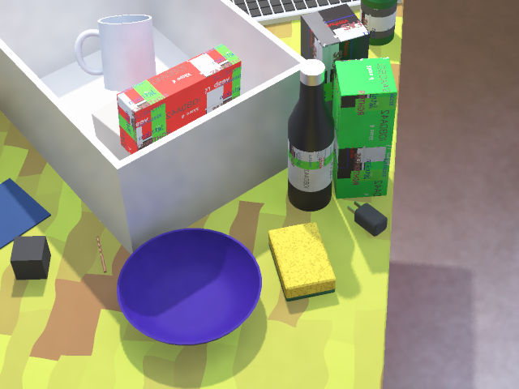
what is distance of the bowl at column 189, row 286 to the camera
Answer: About 1.26 metres
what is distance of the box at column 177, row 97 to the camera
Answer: About 1.27 metres
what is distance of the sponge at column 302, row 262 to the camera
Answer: About 1.25 metres
